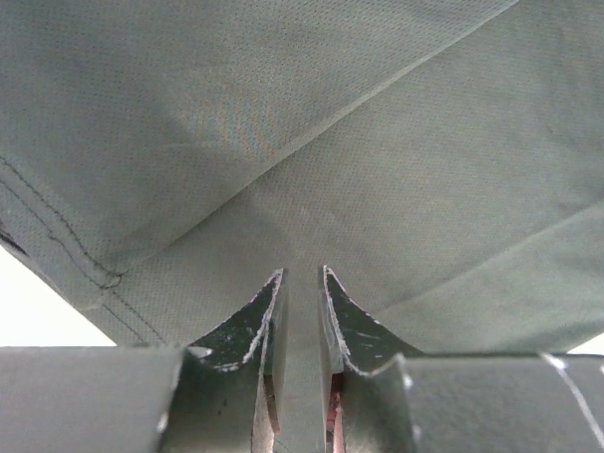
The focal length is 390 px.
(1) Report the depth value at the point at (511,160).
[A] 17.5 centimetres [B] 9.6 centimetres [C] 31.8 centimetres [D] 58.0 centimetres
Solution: A
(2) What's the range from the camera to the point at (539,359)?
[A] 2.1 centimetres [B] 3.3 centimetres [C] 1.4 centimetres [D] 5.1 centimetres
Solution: B
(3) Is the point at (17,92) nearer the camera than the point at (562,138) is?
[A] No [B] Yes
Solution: B
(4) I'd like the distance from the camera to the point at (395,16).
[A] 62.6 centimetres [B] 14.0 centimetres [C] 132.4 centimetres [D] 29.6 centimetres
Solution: B
